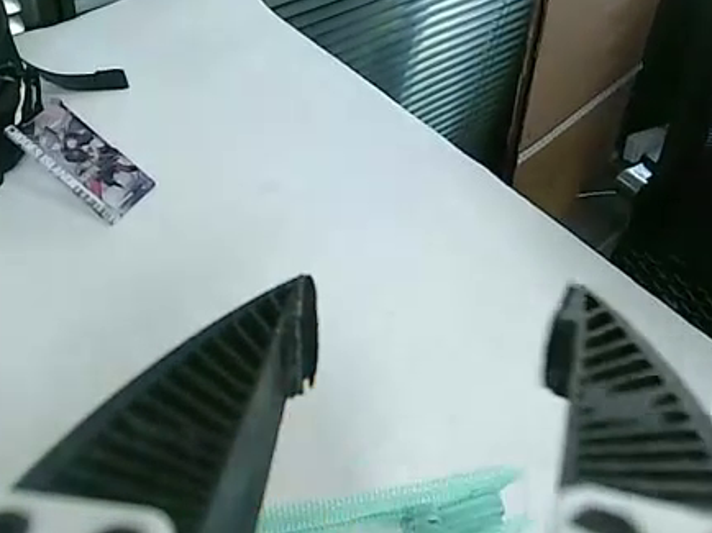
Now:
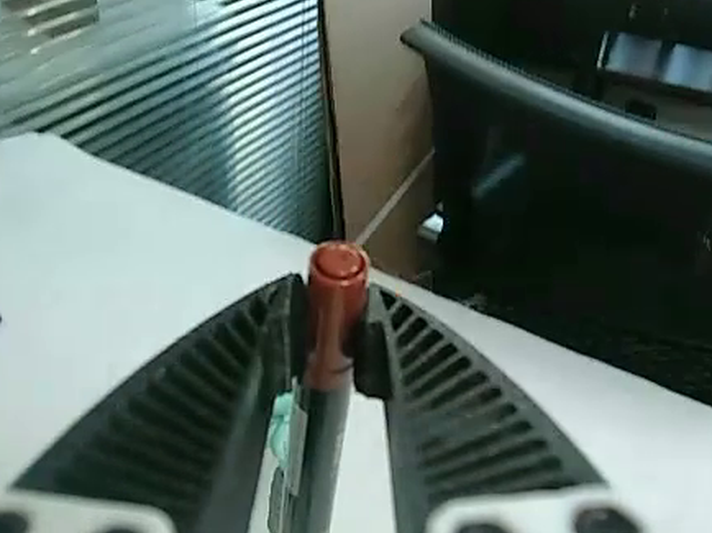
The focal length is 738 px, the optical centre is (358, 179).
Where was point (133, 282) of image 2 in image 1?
[291, 179]
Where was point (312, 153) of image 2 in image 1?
[504, 46]
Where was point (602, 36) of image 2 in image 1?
out of view
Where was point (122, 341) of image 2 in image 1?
[267, 246]
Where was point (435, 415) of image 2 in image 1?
on the gripper
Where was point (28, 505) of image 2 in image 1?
on the gripper
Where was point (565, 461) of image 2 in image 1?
on the gripper
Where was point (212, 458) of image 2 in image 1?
on the gripper
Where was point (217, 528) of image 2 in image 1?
on the gripper
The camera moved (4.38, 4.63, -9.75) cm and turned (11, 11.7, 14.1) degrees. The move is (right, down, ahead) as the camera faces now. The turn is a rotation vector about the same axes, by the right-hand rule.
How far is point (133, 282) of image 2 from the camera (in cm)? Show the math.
In image 1: (291, 179)
Lens distortion: small
With the camera's turn undone = (291, 179) rotated by (-11, -11.7, -14.1) degrees = (152, 361)
Shift in y = 361 - 282 = 79 px
Pixels from centre = 361 - 179 = 182 px
Depth = (focal length · move down - pixels from centre · move ahead) / shift = (738 · 4.63 - 182 · (-9.75)) / 79 = (3416.94 - (-1774.5)) / 79 = 5191.44 / 79 = 65.7 cm
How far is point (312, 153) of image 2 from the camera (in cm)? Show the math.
In image 1: (504, 46)
Lens distortion: small
With the camera's turn undone = (504, 46) rotated by (-11, -11.7, -14.1) degrees = (333, 177)
Shift in y = 177 - 153 = 24 px
Pixels from centre = 177 - 179 = -2 px
Depth = (focal length · move down - pixels from centre · move ahead) / shift = (738 · 4.63 - (-2) · (-9.75)) / 24 = (3416.94 - 19.5) / 24 = 3397.44 / 24 = 141.6 cm
